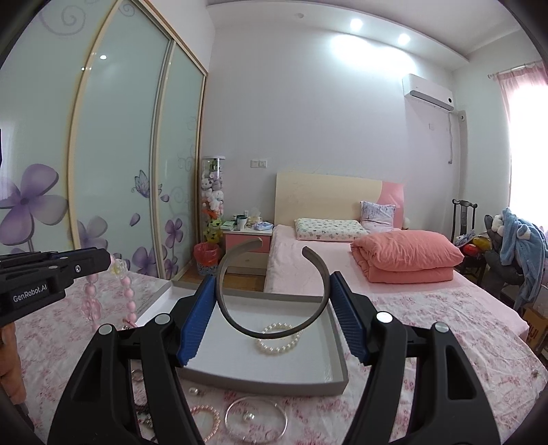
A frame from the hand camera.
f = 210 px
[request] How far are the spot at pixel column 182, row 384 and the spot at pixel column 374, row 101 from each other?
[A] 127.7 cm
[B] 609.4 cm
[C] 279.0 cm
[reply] C
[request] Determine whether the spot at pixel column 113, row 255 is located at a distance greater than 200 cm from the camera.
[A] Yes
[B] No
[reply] B
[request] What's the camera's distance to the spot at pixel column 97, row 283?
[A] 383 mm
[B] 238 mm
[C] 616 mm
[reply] A
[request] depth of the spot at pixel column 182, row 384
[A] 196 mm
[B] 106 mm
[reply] A
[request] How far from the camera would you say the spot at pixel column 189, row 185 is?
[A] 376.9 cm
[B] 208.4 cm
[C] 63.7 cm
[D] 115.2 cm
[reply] B
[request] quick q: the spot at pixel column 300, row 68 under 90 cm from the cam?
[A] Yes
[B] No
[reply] B
